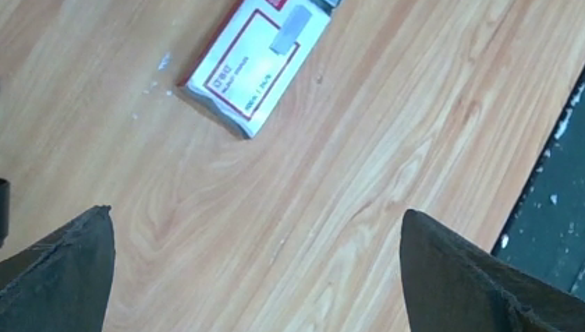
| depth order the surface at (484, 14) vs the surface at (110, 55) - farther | the surface at (484, 14) |
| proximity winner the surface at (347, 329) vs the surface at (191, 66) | the surface at (191, 66) |
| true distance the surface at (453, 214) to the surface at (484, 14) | 11 centimeters |
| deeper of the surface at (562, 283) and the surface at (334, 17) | the surface at (562, 283) |
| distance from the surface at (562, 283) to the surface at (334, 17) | 21 centimeters |
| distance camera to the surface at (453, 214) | 33 centimeters |
